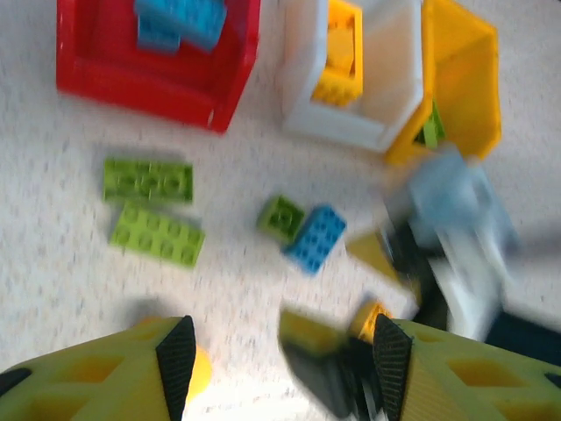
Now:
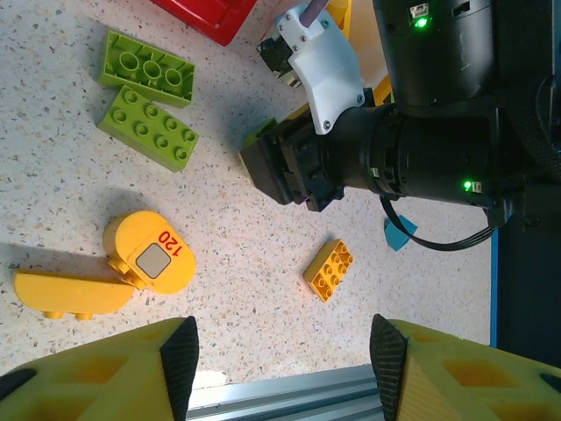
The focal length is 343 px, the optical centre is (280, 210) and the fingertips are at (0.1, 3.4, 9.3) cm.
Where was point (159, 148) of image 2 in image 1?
[165, 256]
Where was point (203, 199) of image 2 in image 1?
[221, 288]
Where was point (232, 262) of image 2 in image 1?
[258, 346]
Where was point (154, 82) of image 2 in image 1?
[155, 192]
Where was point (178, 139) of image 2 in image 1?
[183, 242]
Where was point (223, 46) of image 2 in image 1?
[220, 135]
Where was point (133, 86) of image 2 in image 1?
[135, 201]
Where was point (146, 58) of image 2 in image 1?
[145, 170]
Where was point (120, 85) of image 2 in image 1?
[123, 204]
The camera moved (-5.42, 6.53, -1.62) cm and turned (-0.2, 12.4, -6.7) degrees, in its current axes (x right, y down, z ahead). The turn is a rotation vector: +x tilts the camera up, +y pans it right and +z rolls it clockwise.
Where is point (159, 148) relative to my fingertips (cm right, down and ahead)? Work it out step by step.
Match in image 1: (165, 256)
Lens distortion: small
Corrected for the turn = (165, 256) rotated by (0.2, -12.4, 6.7) degrees = (69, 240)
Disparity in y = 240 - 148 = 92 px
Pixels from centre = 240 - 210 = 30 px
Depth = (focal length * move down - pixels from centre * move ahead) / disparity = (343 * 6.53 - 30 * (-1.62)) / 92 = (2239.79 - (-48.6)) / 92 = 2288.39 / 92 = 24.9 cm
Right of the camera = (x - centre x) * depth / focal length = (159 - 280) * 24.9 / 343 = -8.8 cm
Down from the camera = (y - centre y) * depth / focal length = (148 - 210) * 24.9 / 343 = -4.5 cm
From the fingertips = (right, down, depth) - fingertips = (-8.8, -4.5, 24.9) - (0.1, 3.4, 9.3) = (-8.9, -7.9, 15.6) cm
If I closed now, would that point be between the fingertips? no
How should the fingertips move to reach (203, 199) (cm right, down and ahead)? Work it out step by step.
Match in image 1: (221, 288)
Lens distortion: small
Corrected for the turn = (221, 288) rotated by (0.2, -12.4, 6.7) degrees = (131, 279)
Disparity in y = 279 - 199 = 80 px
Pixels from centre = 279 - 210 = 69 px
Depth = (focal length * move down - pixels from centre * move ahead) / disparity = (343 * 6.53 - 69 * (-1.62)) / 80 = (2239.79 - (-111.78)) / 80 = 2351.57 / 80 = 29.4 cm
Right of the camera = (x - centre x) * depth / focal length = (203 - 280) * 29.4 / 343 = -6.6 cm
Down from the camera = (y - centre y) * depth / focal length = (199 - 210) * 29.4 / 343 = -0.9 cm
From the fingertips = (right, down, depth) - fingertips = (-6.6, -0.9, 29.4) - (0.1, 3.4, 9.3) = (-6.7, -4.3, 20.1) cm
If I closed now, would that point be between the fingertips? no
